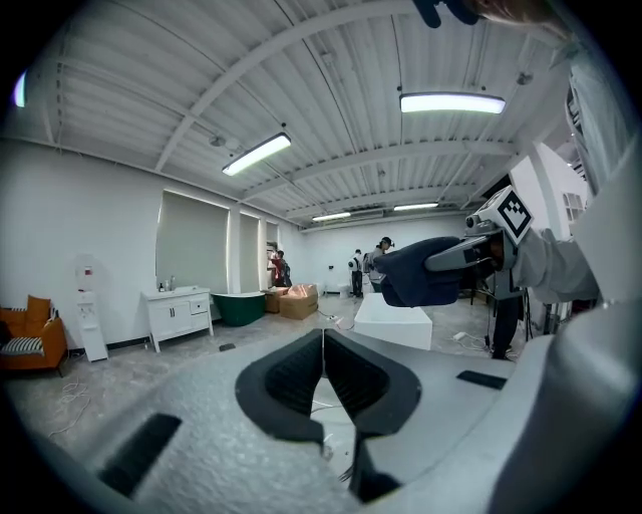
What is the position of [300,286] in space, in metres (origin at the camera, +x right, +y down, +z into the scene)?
(-0.442, 0.728, 3.502)

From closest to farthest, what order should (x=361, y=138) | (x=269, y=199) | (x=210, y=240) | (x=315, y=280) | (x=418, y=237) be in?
(x=361, y=138), (x=210, y=240), (x=269, y=199), (x=418, y=237), (x=315, y=280)

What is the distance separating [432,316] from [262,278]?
413.8 cm

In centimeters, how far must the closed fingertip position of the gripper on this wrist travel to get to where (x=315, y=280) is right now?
547.7

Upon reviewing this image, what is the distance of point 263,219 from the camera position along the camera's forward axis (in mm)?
4144

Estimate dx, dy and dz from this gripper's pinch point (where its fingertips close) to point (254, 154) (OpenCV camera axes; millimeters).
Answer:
(-799, -1294, 1453)

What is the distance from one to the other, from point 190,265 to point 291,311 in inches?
86.52

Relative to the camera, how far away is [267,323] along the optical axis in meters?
2.751

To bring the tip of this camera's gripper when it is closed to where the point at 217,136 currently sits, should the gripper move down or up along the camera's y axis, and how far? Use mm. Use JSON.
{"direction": "up", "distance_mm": 1328}

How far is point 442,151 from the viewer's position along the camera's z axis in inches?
61.61

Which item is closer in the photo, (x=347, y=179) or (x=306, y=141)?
(x=306, y=141)

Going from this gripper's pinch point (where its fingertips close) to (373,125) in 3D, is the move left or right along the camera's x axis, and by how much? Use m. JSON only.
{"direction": "right", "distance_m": 0.683}

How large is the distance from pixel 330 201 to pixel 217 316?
12.633ft

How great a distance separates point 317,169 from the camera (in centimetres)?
235.9

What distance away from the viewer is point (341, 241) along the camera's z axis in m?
5.124

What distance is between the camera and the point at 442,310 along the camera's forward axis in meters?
2.621

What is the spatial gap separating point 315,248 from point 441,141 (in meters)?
4.649

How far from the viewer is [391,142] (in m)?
1.770

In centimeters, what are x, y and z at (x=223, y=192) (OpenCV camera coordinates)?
(-198.1, -131.2, 269.2)

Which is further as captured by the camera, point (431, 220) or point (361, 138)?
point (431, 220)

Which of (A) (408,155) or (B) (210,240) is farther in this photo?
(B) (210,240)

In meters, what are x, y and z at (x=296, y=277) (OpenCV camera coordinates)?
(-0.815, 0.783, 5.338)

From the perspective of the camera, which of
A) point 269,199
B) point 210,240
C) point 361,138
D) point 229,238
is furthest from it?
point 269,199

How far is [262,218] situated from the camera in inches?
161.90

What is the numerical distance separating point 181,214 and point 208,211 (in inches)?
23.67

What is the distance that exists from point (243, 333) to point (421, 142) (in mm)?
4140

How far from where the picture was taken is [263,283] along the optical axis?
4.027 meters
